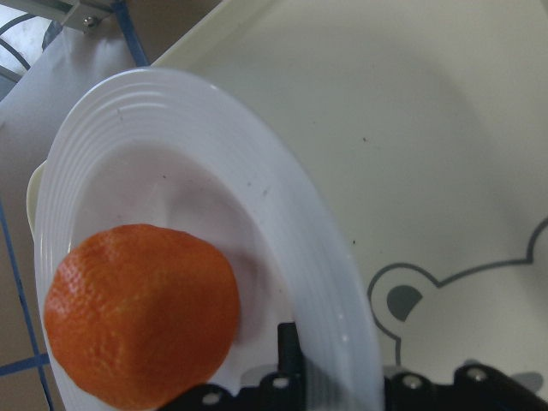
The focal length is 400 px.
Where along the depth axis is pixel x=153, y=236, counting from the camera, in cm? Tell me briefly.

Its depth is about 15.8 cm.

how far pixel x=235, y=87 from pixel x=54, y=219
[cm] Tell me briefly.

Best guess: 12.1 cm.

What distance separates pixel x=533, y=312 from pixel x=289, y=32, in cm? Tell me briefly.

Looks like 16.6 cm.

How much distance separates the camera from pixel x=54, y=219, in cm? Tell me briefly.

It's about 21.2 cm away.

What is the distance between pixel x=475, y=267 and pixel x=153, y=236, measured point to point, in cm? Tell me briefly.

My estimate is 13.1 cm.

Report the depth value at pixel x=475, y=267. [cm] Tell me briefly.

It's 16.2 cm away.

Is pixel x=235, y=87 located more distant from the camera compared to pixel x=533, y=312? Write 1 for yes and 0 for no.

1

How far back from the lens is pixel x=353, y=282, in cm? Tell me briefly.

I'd estimate 11.0 cm.

